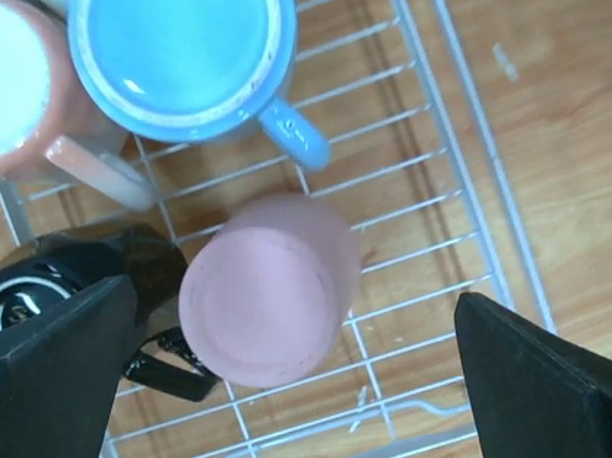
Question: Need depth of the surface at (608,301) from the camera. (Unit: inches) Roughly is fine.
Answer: Maybe 15 inches.

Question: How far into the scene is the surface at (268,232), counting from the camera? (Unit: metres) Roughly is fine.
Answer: It's about 0.21 metres away.

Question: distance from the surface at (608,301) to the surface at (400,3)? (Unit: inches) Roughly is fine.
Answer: Somewhere around 9 inches.

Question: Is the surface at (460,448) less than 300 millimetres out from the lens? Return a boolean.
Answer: False

